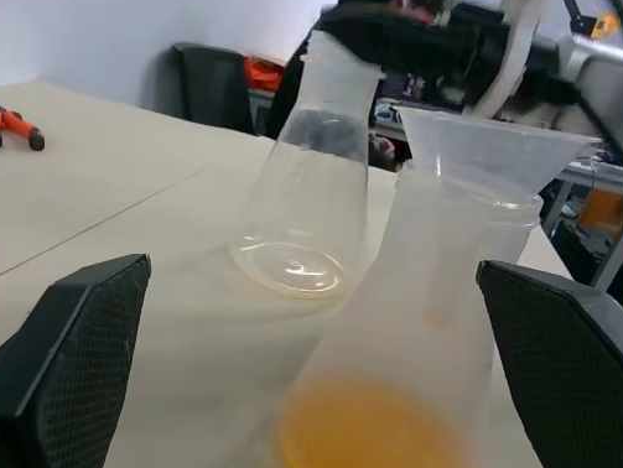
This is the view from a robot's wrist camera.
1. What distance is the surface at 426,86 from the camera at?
244 millimeters.
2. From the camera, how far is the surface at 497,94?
236 millimeters.
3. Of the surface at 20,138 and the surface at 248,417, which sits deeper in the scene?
The surface at 20,138.
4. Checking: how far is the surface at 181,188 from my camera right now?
432 millimeters.
